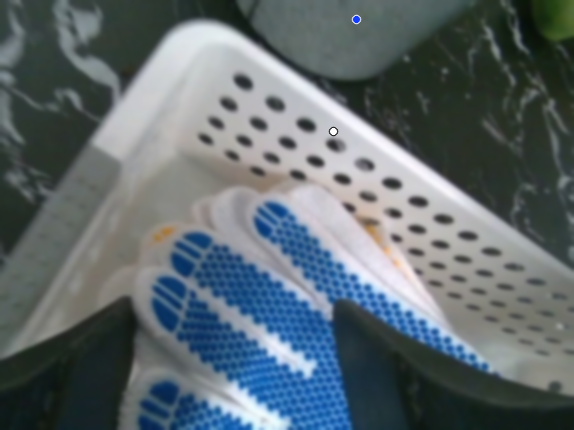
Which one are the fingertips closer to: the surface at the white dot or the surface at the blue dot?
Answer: the surface at the white dot
